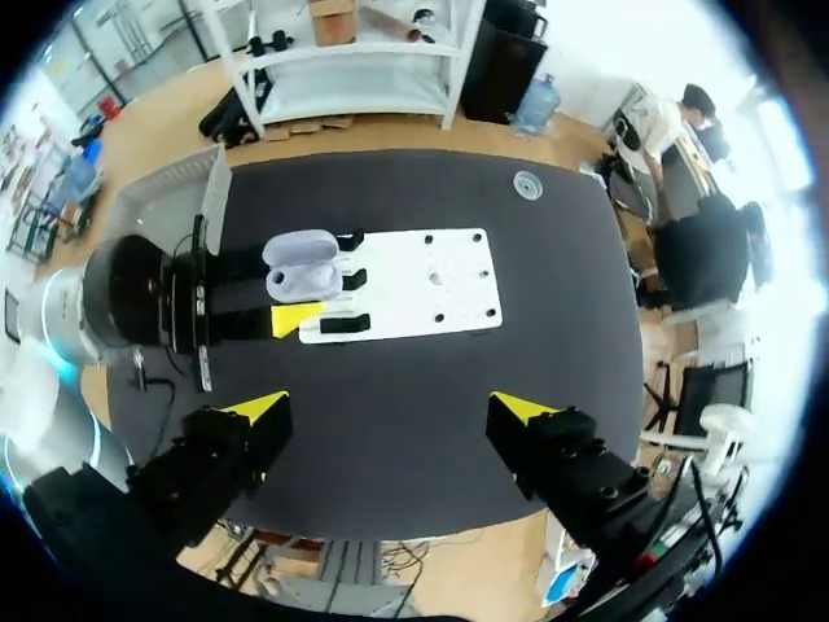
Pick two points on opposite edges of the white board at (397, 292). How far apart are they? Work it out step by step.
Real size ≈ 15.6 cm
Edge pixels: (393, 233), (401, 336)
Size in pixels = √((401 − 393)² + (336 − 233)²) = 103 px
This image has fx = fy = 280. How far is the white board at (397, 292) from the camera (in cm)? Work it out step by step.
Distance = focal length × real size ÷ size in pixels = 280 × 15.6 ÷ 103 = 42.4 cm
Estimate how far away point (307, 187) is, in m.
0.428
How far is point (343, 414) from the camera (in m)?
0.355
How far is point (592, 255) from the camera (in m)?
0.443
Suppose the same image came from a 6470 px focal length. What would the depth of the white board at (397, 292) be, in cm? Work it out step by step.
Distance = focal length × real size ÷ size in pixels = 6470 × 15.6 ÷ 103 = 979.9 cm
